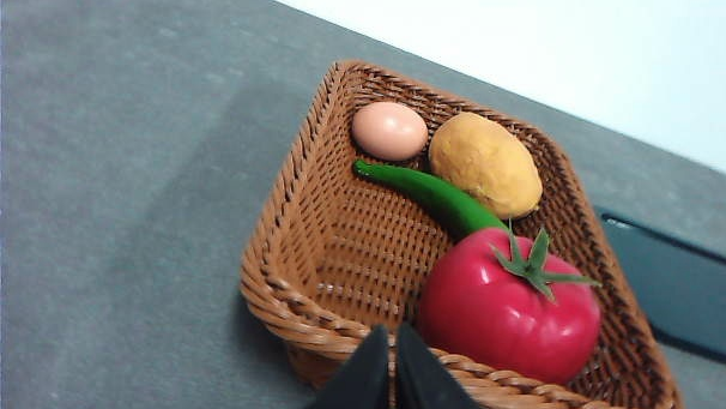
The direction the potato seen at (x=485, y=164) must move sideways to be horizontally centred in the image is left.
Measured along the camera's axes, the move that sends the egg seen at (x=389, y=131) to where the potato seen at (x=485, y=164) is comes to 6.6 cm right, 2.6 cm down and 2.3 cm back.
The correct sideways move for the gripper to line up with the green pepper seen at (x=434, y=194) is to the right.
Toward the green pepper seen at (x=434, y=194), the egg seen at (x=389, y=131) must move in the image in this vertical direction: down.
